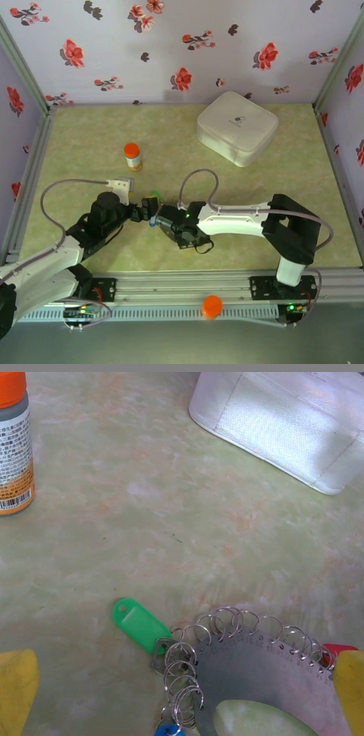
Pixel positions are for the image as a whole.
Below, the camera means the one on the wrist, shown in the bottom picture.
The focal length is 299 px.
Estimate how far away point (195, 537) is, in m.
0.28
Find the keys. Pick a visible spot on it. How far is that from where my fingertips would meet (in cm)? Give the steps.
Where the fingertips would meet: pixel (185, 647), depth ≈ 9.5 cm
Keys: pixel (140, 624), depth ≈ 21.1 cm
Ahead = object depth - fingertip depth = 21.1 - 9.5 = 11.6 cm
Right of the fingertips ≈ -3.0 cm
Down from the fingertips ≈ 2.0 cm
Total distance = sqrt(ahead^2 + right^2 + down^2) = sqrt(11.6^2 + (-3.0)^2 + 2.0^2) = 12.1 cm
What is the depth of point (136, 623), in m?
0.21
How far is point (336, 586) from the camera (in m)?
0.32
